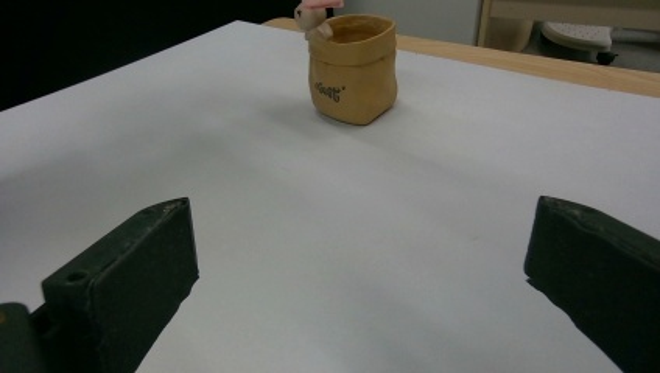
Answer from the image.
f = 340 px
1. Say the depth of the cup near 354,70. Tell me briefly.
Maybe 27.8 centimeters.
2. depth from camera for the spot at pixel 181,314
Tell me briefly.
Depth: 19.1 centimeters.
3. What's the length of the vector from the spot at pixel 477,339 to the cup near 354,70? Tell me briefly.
Looks like 21.1 centimeters.
